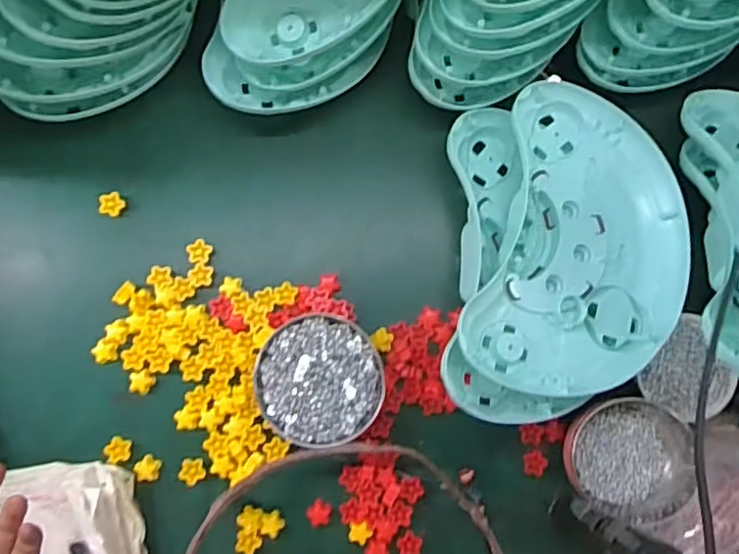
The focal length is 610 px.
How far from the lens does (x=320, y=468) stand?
2.172ft

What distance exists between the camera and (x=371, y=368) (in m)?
0.641

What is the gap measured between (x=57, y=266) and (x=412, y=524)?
1.587 feet

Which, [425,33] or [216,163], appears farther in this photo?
[216,163]

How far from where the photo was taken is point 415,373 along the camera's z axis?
67.4 centimetres

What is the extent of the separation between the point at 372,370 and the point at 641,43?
438mm

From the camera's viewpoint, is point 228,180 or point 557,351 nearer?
point 557,351

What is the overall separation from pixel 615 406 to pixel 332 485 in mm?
312

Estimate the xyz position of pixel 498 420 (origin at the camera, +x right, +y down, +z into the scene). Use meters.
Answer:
(0.128, 0.143, 0.608)

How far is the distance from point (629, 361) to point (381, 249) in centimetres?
28.8

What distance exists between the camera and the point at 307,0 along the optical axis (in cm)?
61.8

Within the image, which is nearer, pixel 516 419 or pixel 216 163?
pixel 516 419

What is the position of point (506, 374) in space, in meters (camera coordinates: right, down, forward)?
(0.136, 0.097, 0.608)

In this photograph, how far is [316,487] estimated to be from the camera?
662mm

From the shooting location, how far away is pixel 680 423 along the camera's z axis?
0.624 metres

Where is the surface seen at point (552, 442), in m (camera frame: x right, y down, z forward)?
(0.202, 0.184, 0.676)

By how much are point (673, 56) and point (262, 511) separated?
2.165 feet

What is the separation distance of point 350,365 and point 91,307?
29.3cm

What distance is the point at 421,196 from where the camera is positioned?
70.9 centimetres

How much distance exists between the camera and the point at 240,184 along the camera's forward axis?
2.336ft

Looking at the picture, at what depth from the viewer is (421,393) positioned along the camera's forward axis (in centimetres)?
67.2
